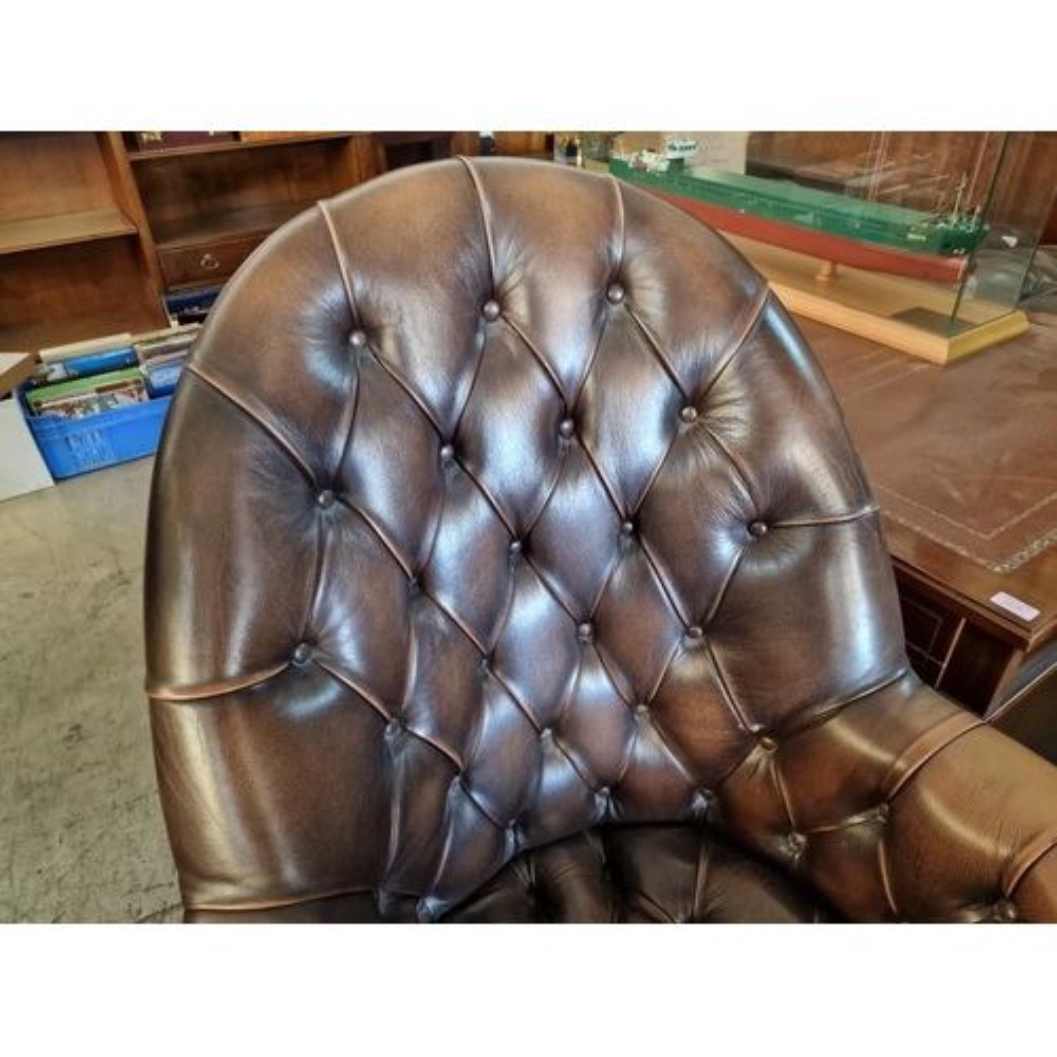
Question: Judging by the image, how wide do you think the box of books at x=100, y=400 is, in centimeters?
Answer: 41.8 cm

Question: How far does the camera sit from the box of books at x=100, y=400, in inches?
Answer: Somewhere near 87.4 in.

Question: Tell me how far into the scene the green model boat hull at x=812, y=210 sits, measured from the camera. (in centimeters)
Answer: Around 173.0 cm.

